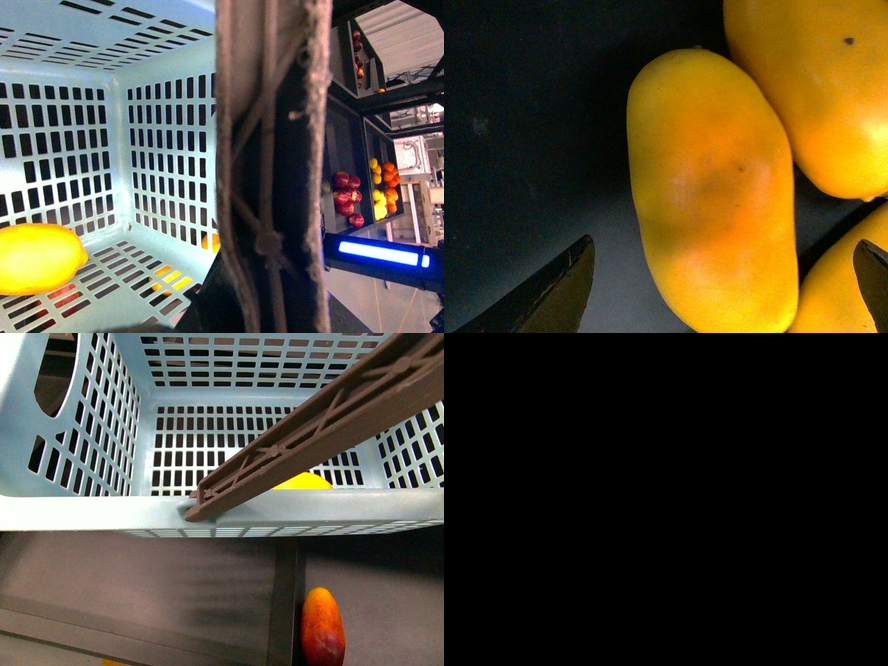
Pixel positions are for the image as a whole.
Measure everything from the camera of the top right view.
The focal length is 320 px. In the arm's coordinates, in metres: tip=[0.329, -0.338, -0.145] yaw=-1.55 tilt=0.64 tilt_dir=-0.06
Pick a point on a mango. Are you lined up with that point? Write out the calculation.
Mango: pixel (714, 199)
Spot straight below the gripper: (721, 248)
Error right in the image ~ -0.004 m
Error up in the image ~ 0.015 m
Image right, in the arm's axes = (cos(yaw), sin(yaw)) = (cos(-1.55), sin(-1.55)) = (0.021, -1.000)
Image up, in the arm's axes = (-sin(yaw), cos(yaw)) = (1.000, 0.021)
Move = error right * image right + error up * image up = -0.004 * (0.021, -1.000) + 0.015 * (1.000, 0.021) = (0.015, 0.004) m
Goal = tip + move = (0.329, -0.338) + (0.015, 0.004) = (0.344, -0.334) m
Length of the move = sqrt(0.015**2 + 0.004**2) = 0.016 m
Lined up (within 0.02 m)? 0.016 < 0.02, so yes
